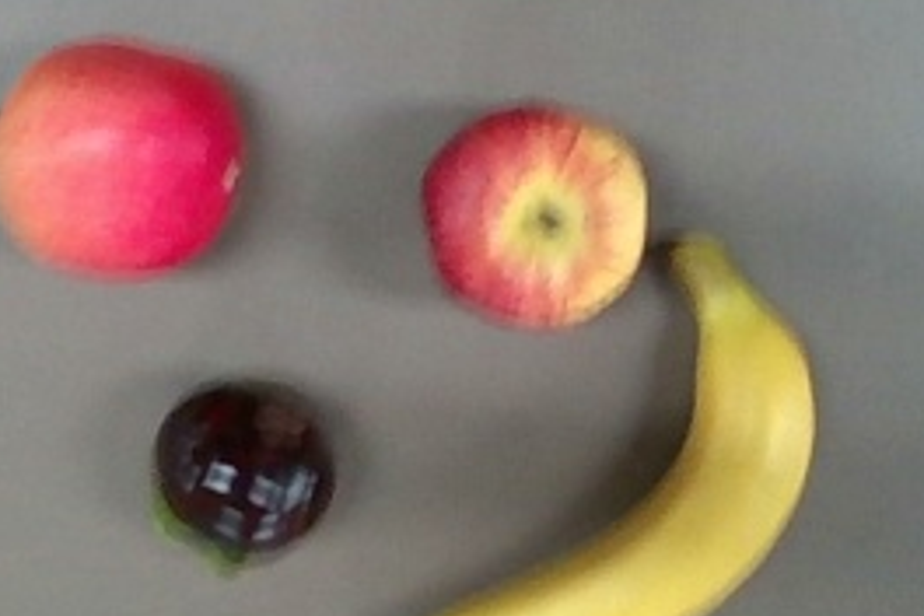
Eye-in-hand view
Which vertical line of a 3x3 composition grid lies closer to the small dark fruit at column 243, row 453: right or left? left
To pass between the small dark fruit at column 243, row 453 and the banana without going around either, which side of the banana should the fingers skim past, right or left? left
